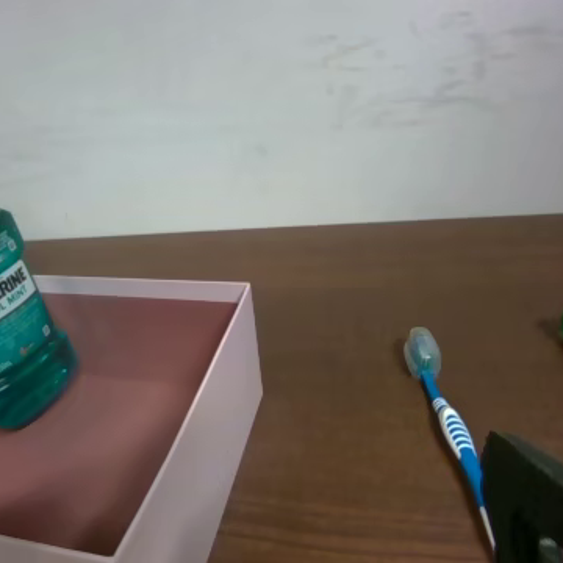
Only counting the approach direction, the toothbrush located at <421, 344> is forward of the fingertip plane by 0.236 m.
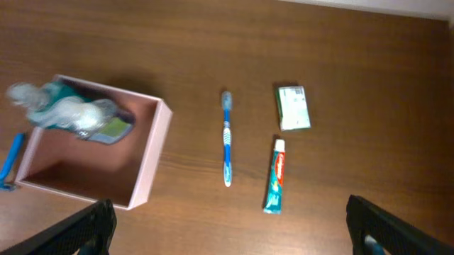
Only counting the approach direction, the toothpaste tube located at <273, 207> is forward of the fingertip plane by 0.271 m.
